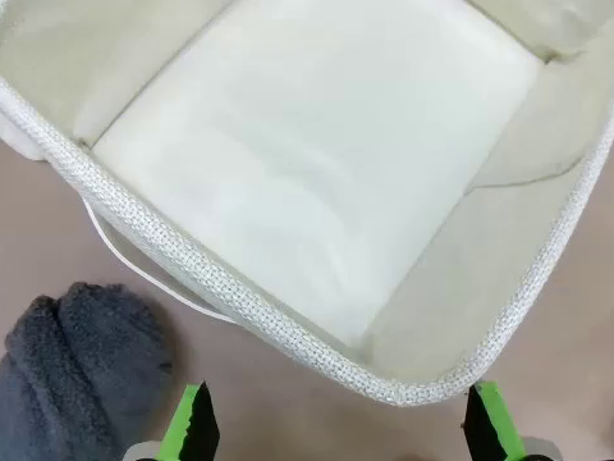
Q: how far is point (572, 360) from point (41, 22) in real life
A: 13.6 inches
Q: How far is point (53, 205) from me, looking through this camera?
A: 10.0 inches
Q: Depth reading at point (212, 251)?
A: 10.1 inches
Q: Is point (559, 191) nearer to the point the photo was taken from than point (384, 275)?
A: Yes
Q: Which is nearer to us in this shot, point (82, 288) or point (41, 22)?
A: Point (41, 22)
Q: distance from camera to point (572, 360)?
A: 10.2 inches
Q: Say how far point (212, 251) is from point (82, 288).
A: 3.1 inches
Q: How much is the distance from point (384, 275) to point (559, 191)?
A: 5.1 inches
